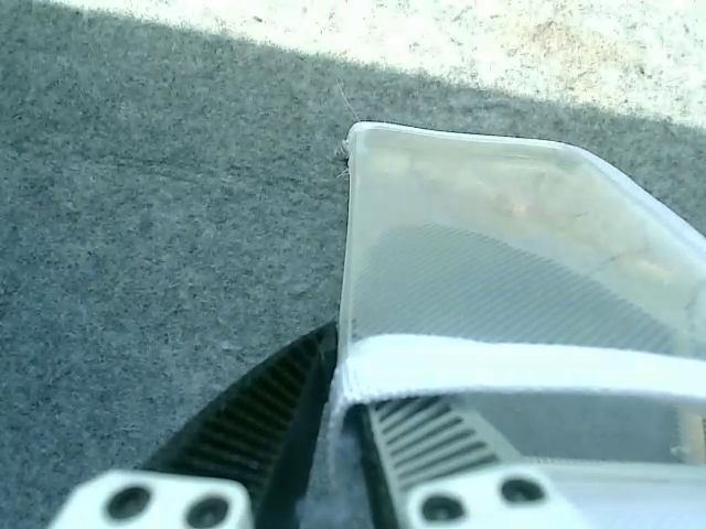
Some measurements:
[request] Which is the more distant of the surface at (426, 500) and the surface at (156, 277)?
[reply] surface at (156, 277)
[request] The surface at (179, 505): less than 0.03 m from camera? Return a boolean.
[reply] False
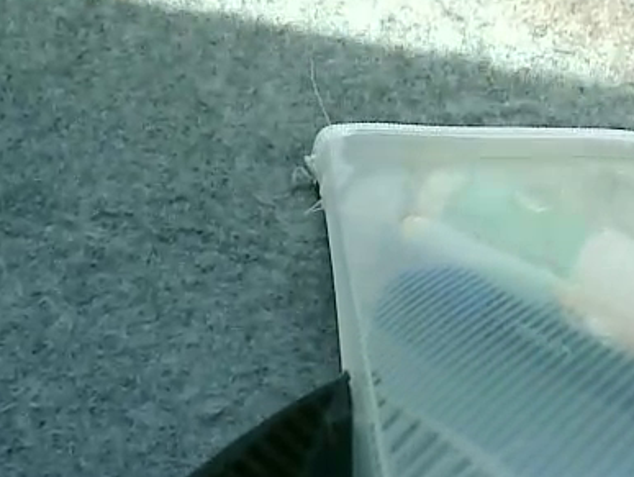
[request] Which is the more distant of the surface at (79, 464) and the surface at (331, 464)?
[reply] surface at (79, 464)
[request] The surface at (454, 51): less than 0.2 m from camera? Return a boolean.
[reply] False
